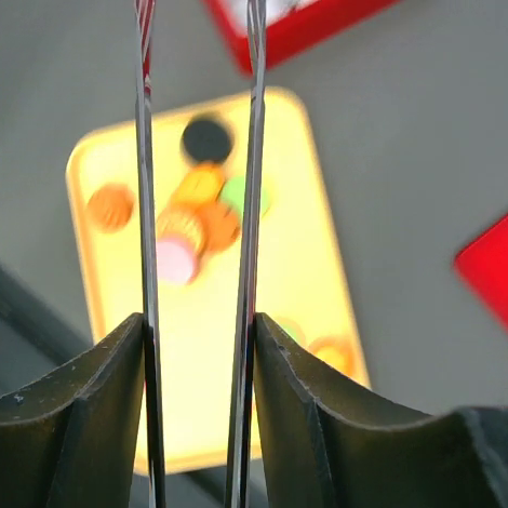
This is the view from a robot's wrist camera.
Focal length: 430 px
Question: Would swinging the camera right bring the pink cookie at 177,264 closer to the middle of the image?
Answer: no

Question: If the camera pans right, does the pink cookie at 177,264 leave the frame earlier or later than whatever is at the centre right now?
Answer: earlier

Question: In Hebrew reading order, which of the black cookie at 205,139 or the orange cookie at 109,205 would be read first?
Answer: the black cookie

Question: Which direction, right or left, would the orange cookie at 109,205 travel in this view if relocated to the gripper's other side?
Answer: right

